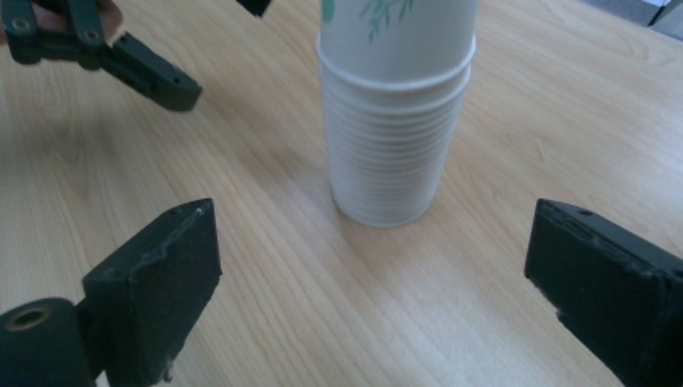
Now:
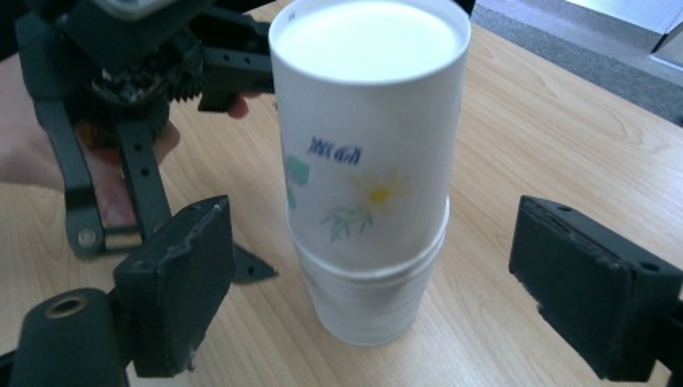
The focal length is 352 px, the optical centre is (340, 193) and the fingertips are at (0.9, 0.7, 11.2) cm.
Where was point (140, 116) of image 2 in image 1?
out of view
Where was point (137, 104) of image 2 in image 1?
out of view
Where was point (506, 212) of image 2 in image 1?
[517, 117]
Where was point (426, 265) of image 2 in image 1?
[453, 94]
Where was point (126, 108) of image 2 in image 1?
out of view
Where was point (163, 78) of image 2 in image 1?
out of view
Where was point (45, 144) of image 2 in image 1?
out of view
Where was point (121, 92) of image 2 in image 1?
out of view
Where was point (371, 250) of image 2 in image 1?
[407, 53]
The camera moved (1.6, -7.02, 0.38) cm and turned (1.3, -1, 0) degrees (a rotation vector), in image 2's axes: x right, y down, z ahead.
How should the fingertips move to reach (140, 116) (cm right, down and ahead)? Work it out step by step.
In image 1: out of view, so can't triangulate
Depth ≈ 13.6 cm
Right of the camera = (x - centre x) * depth / focal length = (140 - 340) * 13.6 / 352 = -7.7 cm
Down from the camera = (y - centre y) * depth / focal length = (116 - 193) * 13.6 / 352 = -3.0 cm
Offset = (right, down, depth) - fingertips = (-7.7, -3.0, 13.6) - (0.9, 0.7, 11.2) = (-8.6, -3.7, 2.4) cm
Between the fingers? no
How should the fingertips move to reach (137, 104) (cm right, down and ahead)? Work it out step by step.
In image 1: out of view, so can't triangulate
Depth ≈ 13.2 cm
Right of the camera = (x - centre x) * depth / focal length = (137 - 340) * 13.2 / 352 = -7.6 cm
Down from the camera = (y - centre y) * depth / focal length = (104 - 193) * 13.2 / 352 = -3.3 cm
Offset = (right, down, depth) - fingertips = (-7.6, -3.3, 13.2) - (0.9, 0.7, 11.2) = (-8.5, -4.0, 2.0) cm
Between the fingers? no
